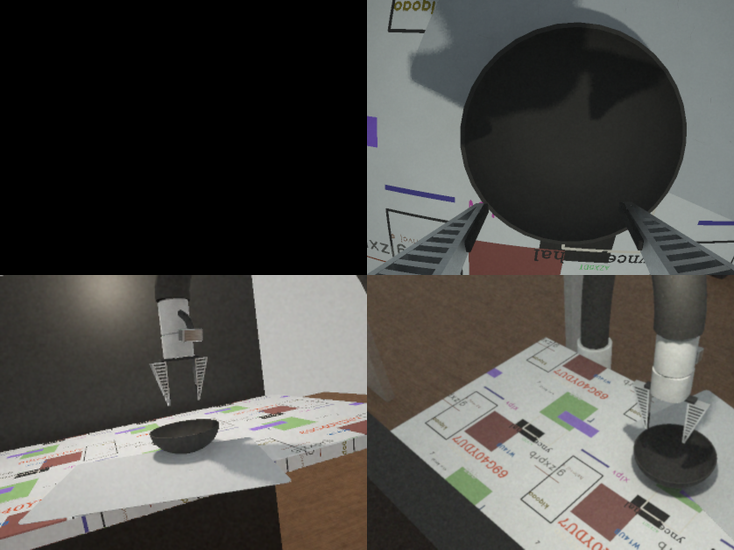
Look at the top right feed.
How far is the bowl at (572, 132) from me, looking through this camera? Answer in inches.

8.7 in.

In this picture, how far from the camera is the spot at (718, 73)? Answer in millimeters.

215 mm.

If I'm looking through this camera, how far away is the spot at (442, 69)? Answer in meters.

0.209 m.

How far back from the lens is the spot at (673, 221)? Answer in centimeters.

24.9 cm.

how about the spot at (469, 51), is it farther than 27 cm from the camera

No.

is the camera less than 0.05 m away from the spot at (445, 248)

No.

